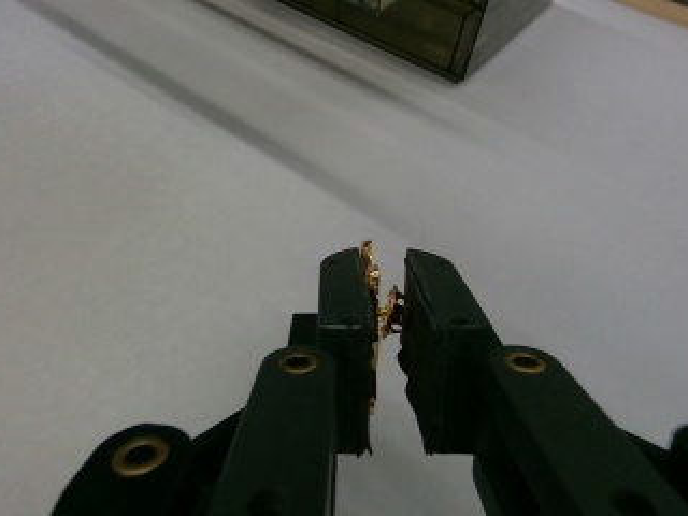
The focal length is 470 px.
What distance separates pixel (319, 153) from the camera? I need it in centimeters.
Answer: Seen from the camera, pixel (319, 153) lies at a depth of 19.7 centimeters.
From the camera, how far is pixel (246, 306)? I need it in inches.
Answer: Pixel (246, 306) appears at a camera distance of 5.9 inches.
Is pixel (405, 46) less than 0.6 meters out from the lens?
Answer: yes
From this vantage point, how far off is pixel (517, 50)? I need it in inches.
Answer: The distance between the lens and pixel (517, 50) is 10.4 inches.
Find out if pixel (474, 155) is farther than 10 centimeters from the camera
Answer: yes
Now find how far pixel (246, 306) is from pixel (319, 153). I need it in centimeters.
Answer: The distance separating pixel (319, 153) and pixel (246, 306) is roughly 7.9 centimeters.
